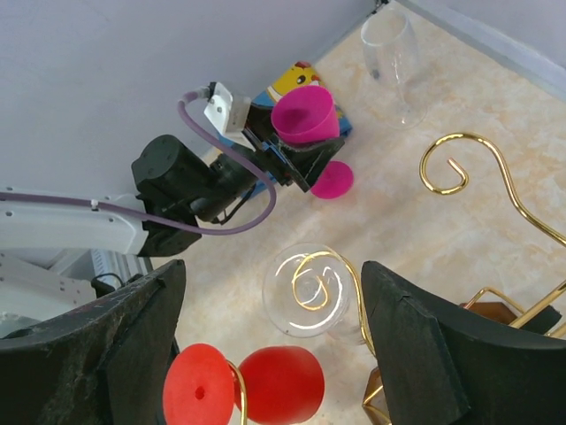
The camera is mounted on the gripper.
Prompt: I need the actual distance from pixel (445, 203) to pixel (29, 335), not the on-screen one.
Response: About 51.1 cm, straight-line.

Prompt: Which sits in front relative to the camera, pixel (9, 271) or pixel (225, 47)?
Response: Pixel (9, 271) is nearer.

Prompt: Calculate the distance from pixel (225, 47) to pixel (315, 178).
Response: That's roughly 37.5 cm.

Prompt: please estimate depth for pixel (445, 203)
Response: Pixel (445, 203) sits about 49.3 cm away.

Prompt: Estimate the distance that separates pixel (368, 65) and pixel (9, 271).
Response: The distance is about 53.1 cm.

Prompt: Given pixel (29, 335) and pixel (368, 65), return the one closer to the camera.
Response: The closer one is pixel (29, 335).

